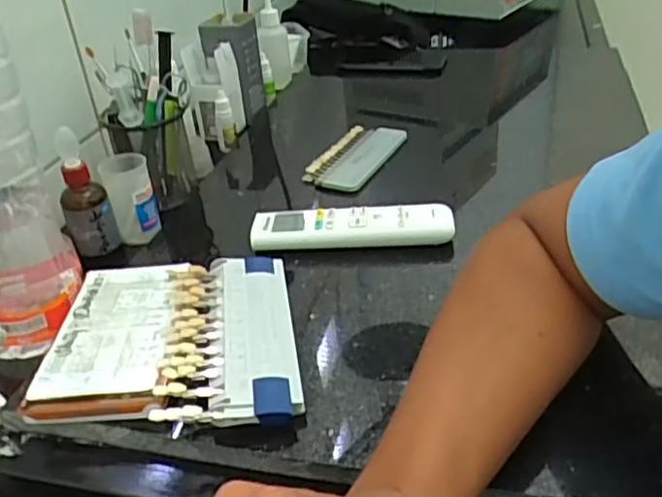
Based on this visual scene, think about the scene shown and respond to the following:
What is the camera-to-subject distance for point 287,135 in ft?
3.340

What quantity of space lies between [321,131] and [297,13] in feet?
0.867

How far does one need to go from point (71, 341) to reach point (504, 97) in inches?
45.85

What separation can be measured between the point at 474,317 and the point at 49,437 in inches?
11.68

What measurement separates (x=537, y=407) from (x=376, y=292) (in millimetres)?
182

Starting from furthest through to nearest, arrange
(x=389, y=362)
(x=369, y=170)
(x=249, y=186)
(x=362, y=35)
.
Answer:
(x=362, y=35) → (x=249, y=186) → (x=369, y=170) → (x=389, y=362)

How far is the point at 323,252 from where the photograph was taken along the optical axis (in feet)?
1.880

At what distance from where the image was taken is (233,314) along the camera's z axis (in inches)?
18.83

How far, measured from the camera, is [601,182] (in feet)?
1.236

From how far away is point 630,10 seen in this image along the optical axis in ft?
3.254

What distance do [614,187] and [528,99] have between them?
1.265m

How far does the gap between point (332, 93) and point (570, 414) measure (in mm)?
800

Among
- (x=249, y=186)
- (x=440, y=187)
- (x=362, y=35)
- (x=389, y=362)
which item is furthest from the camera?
(x=440, y=187)

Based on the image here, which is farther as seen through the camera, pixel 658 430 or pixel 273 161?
pixel 273 161

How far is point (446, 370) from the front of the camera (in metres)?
0.357

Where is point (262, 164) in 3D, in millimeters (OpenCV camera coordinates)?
(-100, -122, 939)

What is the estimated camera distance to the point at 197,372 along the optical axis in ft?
1.394

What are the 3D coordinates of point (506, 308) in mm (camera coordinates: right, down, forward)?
(103, 35, 381)

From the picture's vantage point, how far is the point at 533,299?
14.96 inches

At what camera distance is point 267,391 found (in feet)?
1.361

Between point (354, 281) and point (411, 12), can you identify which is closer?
point (354, 281)

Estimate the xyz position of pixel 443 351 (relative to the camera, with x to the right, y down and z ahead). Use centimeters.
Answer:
(6.4, 5.9, 37.0)

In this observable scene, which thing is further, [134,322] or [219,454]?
[134,322]
